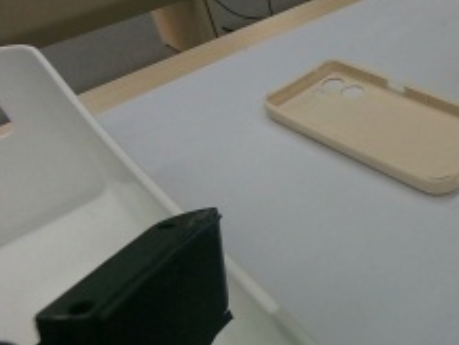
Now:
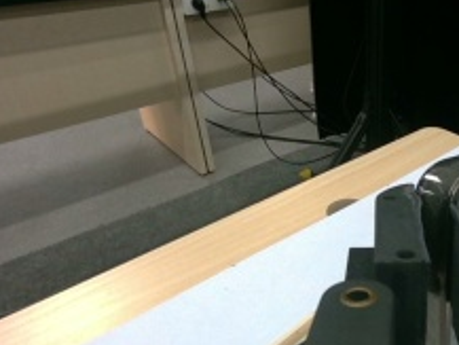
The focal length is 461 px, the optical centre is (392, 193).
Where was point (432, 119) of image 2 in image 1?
out of view
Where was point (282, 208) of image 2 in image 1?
[290, 18]
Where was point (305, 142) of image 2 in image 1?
hidden
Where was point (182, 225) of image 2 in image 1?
hidden
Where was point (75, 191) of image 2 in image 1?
hidden
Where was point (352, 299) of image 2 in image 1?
on the gripper
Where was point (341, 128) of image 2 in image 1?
hidden
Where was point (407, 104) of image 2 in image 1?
out of view
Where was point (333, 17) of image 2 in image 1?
out of view
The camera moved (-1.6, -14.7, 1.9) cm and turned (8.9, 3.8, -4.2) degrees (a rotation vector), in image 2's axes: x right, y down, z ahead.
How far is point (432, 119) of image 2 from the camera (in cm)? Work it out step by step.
Same point in image 1: out of view, so can't triangulate
Estimated depth ≈ 149.2 cm
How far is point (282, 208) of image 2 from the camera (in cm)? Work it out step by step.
Same point in image 1: (290, 18)
Lens distortion: small
Without the rotation = (290, 18) rotated by (-8.9, -3.8, 4.2) degrees = (273, 86)
Parallax in y = 86 - 208 = -122 px
Pixels from centre = 86 - 193 = -107 px
Depth = (focal length · move down - pixels from centre · move ahead) / parallax = (461 · (-14.7) - (-107) · 1.9) / (-122) = (-6776.7 - (-203.3)) / (-122) = -6573.4 / (-122) = 53.9 cm
